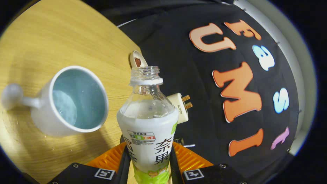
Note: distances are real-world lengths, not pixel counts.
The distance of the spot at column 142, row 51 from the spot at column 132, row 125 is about 79 cm.
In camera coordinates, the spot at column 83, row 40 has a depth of 24 cm.
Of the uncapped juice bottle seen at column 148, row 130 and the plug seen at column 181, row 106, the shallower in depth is the uncapped juice bottle.
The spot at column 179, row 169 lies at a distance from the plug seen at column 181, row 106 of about 31 cm.
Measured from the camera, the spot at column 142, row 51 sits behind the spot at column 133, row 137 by 68 cm.
